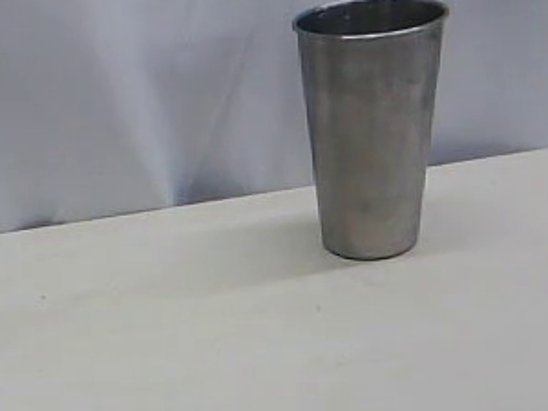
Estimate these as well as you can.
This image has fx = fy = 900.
How long is the cup located at <368, 52>, as best you can tell in cm? No need to be exact. Return JSON. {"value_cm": 16}
Give your best guess for how wide the cup located at <368, 52> is. Give it in cm. No need to be exact. Return JSON. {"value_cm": 7}
What's the range from the camera to the cup located at <368, 52> in cm? No need to be exact. Return JSON. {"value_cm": 49}
